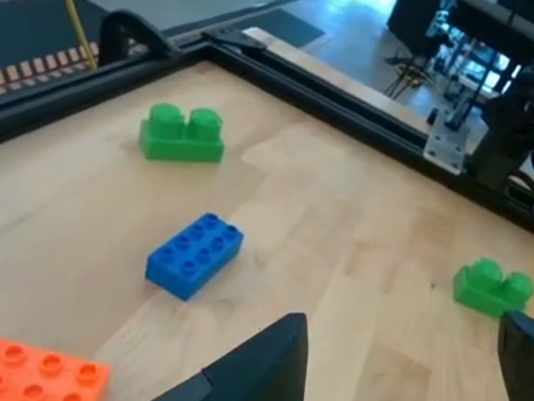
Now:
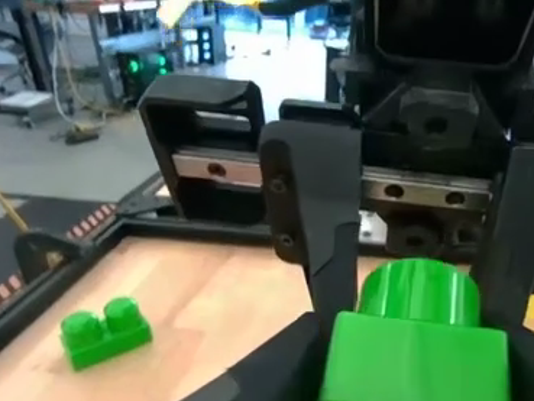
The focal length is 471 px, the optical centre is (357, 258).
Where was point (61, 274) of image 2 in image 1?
[143, 66]
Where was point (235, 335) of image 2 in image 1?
[294, 189]
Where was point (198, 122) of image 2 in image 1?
out of view
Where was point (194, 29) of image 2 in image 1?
out of view
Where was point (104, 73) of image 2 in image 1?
out of view
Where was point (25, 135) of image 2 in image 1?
out of view
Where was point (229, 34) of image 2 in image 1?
out of view
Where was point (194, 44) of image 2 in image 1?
out of view
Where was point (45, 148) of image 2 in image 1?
out of view
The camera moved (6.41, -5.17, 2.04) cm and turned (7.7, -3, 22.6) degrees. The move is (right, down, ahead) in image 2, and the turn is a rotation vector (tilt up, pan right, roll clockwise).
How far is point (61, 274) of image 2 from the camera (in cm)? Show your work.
Match in image 1: (143, 66)
Lens distortion: small
Corrected for the turn = (143, 66) rotated by (-7.7, 3, -22.6) degrees = (136, 224)
Shift in x = 136 - 61 = 75 px
Pixels from centre = 136 - 357 = -221 px
Depth = (focal length * move right - pixels from centre * move ahead) / shift = (471 * 6.41 - (-221) * 2.04) / 75 = (3019.11 - (-450.84)) / 75 = 3469.95 / 75 = 46.3 cm
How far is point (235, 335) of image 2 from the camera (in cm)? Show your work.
Match in image 1: (294, 189)
Lens distortion: small
Corrected for the turn = (294, 189) rotated by (-7.7, 3, -22.6) degrees = (310, 276)
Shift in x = 310 - 235 = 75 px
Pixels from centre = 310 - 357 = -47 px
Depth = (focal length * move right - pixels from centre * move ahead) / shift = (471 * 6.41 - (-47) * 2.04) / 75 = (3019.11 - (-95.88)) / 75 = 3114.99 / 75 = 41.5 cm
